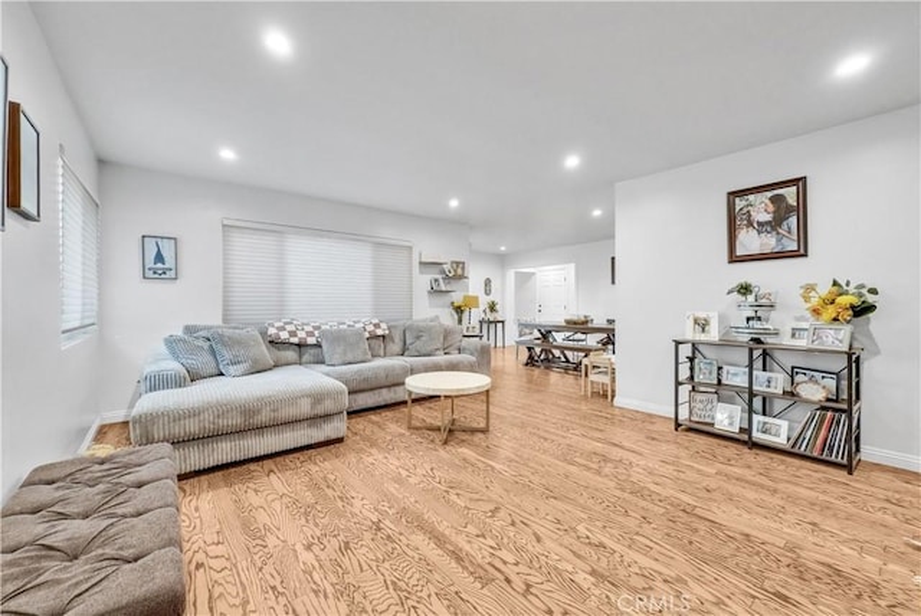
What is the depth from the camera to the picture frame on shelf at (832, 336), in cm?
262.7
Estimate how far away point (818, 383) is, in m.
2.701
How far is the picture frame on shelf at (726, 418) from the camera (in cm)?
308.8
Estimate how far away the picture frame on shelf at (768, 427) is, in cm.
285.4
